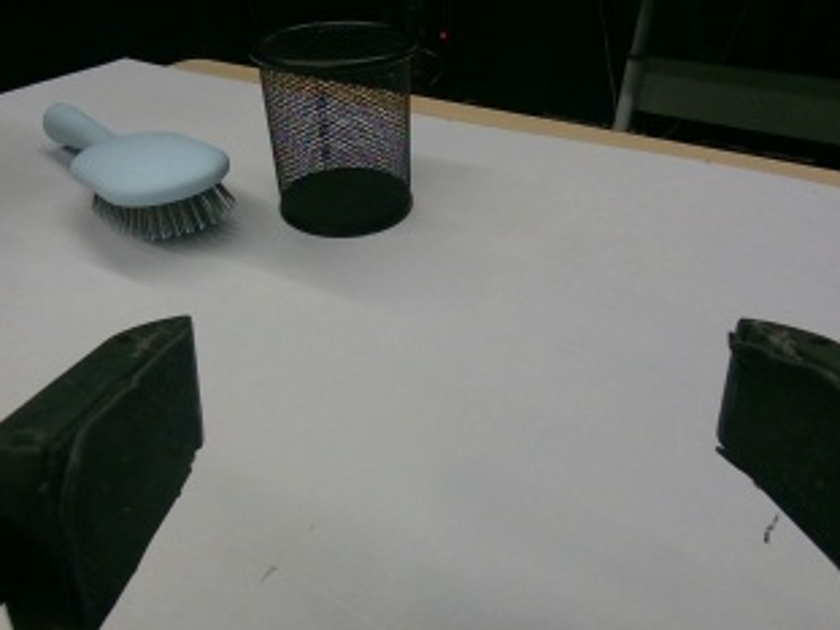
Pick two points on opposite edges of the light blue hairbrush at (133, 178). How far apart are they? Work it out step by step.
Real size ≈ 9.7 cm
Opposite edges: (71, 162), (230, 204)
Size in the image = √((230 − 71)² + (204 − 162)²) = 164 px
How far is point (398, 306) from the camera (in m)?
0.288
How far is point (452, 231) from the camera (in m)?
0.345
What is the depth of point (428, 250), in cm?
33.0
